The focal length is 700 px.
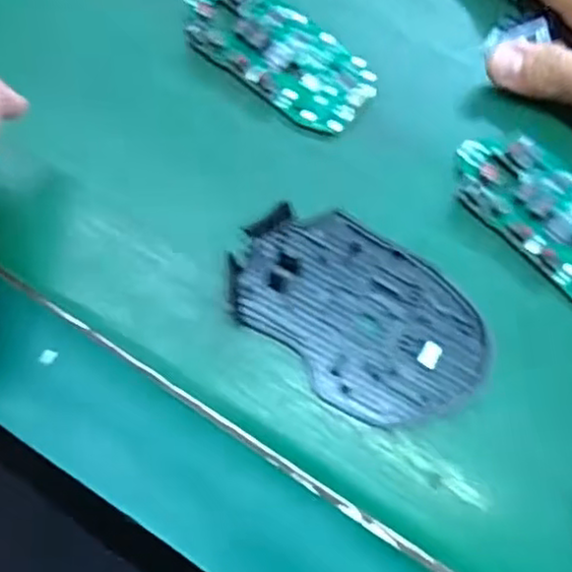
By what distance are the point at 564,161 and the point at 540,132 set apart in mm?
18

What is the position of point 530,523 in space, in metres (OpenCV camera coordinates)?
(0.102, 0.099, 0.295)

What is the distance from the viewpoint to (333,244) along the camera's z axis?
31.7 centimetres

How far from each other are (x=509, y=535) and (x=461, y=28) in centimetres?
24.0

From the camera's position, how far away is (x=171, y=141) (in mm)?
347

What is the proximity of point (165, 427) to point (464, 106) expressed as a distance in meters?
0.205

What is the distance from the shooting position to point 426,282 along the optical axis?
1.029ft

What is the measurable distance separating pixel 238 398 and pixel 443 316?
0.314ft

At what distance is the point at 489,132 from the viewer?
1.113ft

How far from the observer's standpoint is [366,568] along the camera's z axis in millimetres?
280

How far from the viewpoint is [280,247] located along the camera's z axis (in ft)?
1.026

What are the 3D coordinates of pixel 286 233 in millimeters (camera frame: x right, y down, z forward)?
(-1, -23, 315)

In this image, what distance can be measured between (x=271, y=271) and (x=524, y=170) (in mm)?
124

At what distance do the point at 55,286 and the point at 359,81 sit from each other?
0.171 metres

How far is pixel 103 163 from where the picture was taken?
0.337 metres

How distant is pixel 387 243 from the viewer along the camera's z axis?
1.043 feet

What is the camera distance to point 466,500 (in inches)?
11.61

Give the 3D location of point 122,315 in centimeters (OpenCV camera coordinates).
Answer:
(-7.3, 1.3, 30.8)

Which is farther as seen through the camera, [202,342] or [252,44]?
[252,44]

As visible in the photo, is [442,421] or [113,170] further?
[113,170]
